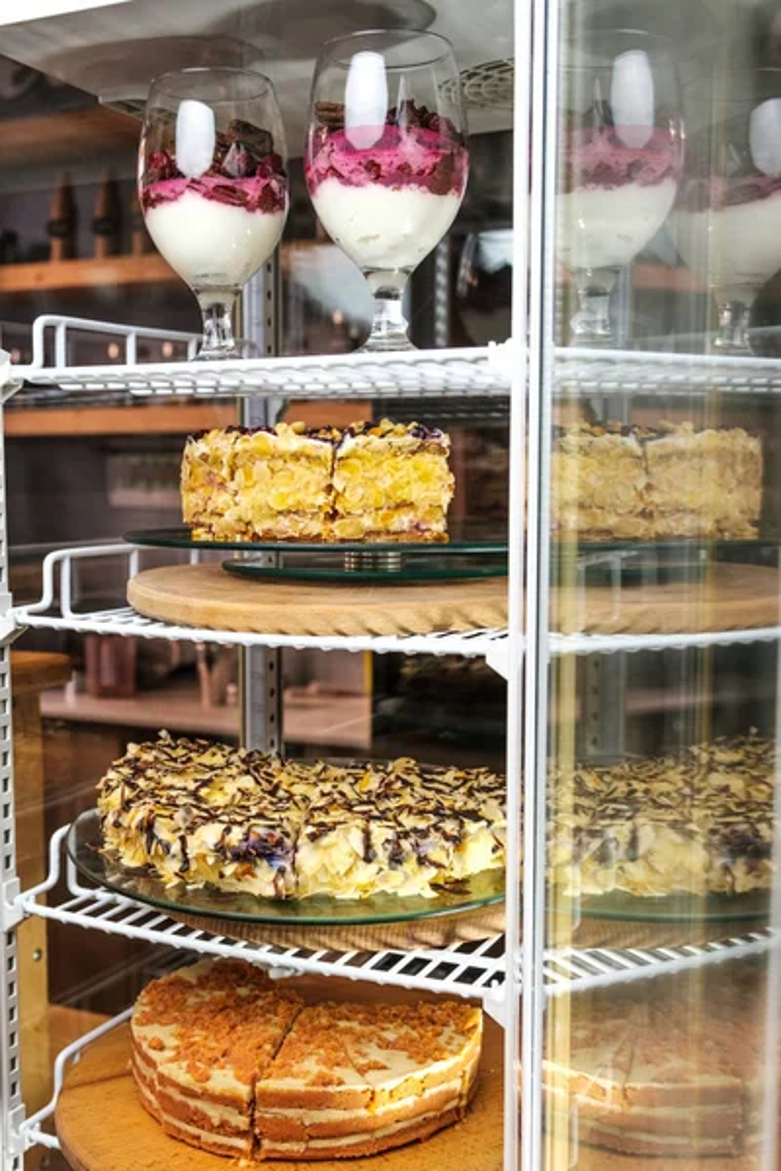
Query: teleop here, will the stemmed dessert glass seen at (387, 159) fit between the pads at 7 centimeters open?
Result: No.
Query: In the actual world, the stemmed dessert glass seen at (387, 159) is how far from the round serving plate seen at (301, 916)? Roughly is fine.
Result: As the crow flies, the stemmed dessert glass seen at (387, 159) to the round serving plate seen at (301, 916) is 46 centimeters.
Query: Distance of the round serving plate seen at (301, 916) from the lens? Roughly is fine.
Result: In this image, the depth of the round serving plate seen at (301, 916) is roughly 115 centimeters.
